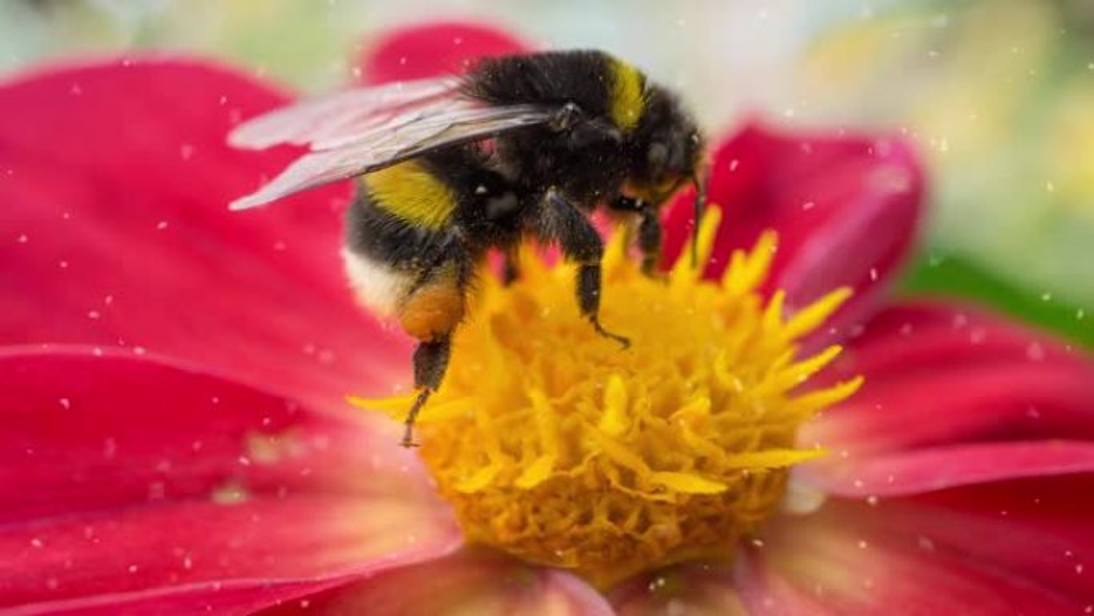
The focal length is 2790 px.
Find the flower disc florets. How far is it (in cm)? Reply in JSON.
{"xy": [624, 412], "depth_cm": 11.2}
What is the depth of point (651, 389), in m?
0.114
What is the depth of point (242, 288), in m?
0.131
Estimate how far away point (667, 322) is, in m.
0.117
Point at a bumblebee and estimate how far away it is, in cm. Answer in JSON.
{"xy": [485, 180], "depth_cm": 11.1}
